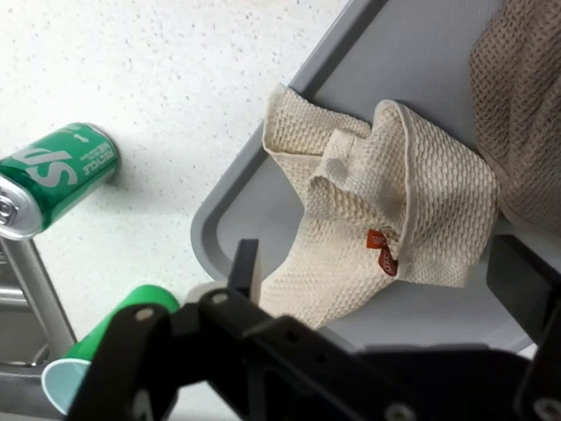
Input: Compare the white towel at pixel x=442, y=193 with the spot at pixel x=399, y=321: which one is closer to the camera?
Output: the white towel at pixel x=442, y=193
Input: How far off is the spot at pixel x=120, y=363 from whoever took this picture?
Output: 9.1 centimeters
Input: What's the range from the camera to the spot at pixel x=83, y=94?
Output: 36.6 centimeters
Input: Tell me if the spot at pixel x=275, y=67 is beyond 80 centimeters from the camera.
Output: no
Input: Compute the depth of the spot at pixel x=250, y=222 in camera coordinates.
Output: 38.9 centimeters
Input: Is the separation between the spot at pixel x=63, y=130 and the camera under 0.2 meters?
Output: no
